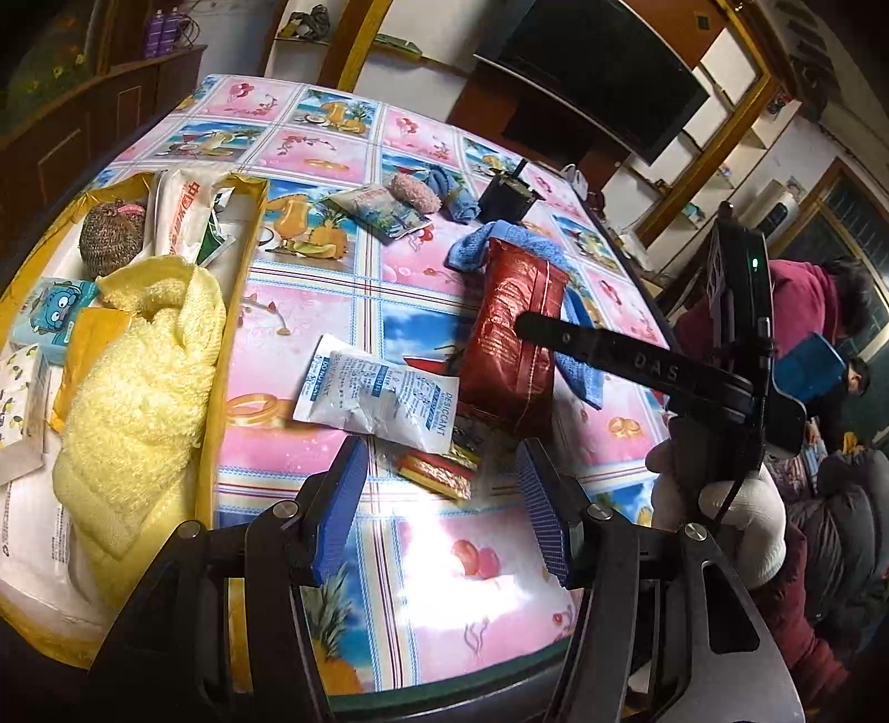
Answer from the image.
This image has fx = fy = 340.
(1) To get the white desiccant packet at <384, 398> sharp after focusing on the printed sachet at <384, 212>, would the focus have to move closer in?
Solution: yes
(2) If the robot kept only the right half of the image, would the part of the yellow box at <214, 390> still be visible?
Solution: no
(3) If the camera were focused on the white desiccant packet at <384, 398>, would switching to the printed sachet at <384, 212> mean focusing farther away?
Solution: yes
